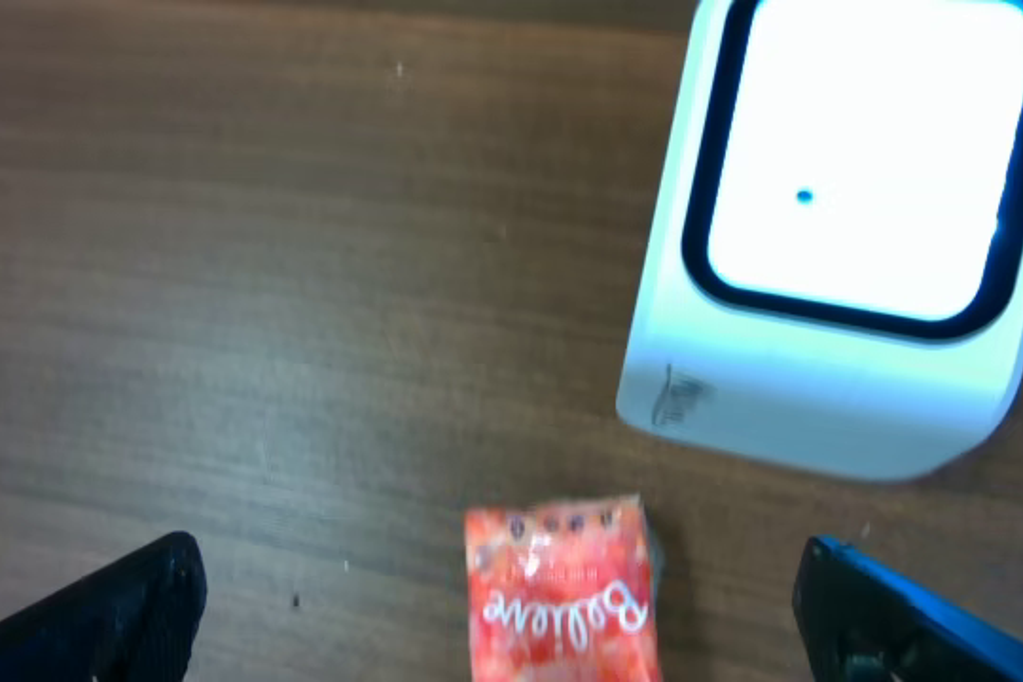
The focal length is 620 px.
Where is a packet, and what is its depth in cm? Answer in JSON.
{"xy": [563, 557], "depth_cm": 16.5}
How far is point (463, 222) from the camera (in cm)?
24.3
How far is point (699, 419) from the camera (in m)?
0.18
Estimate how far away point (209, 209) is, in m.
0.26
